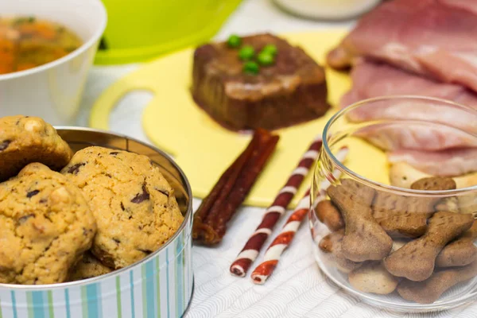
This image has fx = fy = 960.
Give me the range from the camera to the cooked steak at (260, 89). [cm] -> 62.0
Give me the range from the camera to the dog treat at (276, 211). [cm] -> 54.0
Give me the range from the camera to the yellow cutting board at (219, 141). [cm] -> 61.4
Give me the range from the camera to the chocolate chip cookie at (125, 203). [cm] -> 45.2
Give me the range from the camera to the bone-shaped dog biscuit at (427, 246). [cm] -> 46.6
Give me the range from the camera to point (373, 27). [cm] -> 66.3
